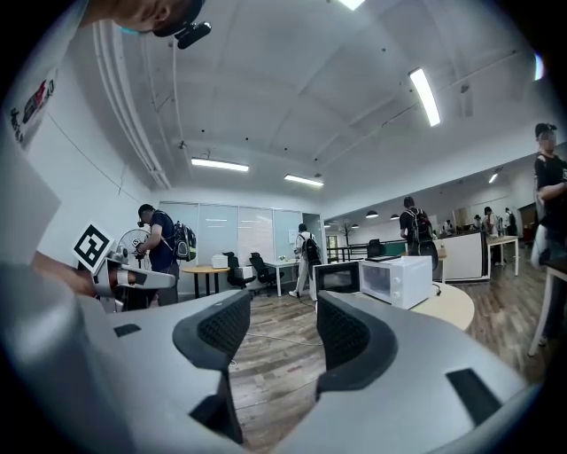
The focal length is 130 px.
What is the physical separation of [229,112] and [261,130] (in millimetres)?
883

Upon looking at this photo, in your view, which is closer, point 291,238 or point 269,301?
point 269,301

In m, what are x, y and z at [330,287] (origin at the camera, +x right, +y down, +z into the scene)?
(0.354, 0.456, 0.911)

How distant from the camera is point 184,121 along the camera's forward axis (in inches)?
86.09

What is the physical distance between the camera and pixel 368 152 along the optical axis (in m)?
3.434

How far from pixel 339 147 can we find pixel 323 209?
98.76 inches

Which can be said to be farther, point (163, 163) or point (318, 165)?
point (318, 165)

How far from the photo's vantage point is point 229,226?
368.4cm

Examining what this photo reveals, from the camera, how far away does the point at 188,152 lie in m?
3.015

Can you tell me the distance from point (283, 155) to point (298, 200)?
1.813m

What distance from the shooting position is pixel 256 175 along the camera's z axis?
4446 millimetres

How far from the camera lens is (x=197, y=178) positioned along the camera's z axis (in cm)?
348.5

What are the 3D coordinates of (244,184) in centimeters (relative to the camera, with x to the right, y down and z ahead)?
(-120.7, -134.3, 417.7)

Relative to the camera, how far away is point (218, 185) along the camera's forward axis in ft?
12.338

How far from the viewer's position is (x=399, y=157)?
8.713 feet

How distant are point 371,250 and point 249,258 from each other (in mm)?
3410

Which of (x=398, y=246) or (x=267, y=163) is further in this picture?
(x=267, y=163)

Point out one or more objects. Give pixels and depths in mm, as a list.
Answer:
- white microwave (399,280): 521 mm
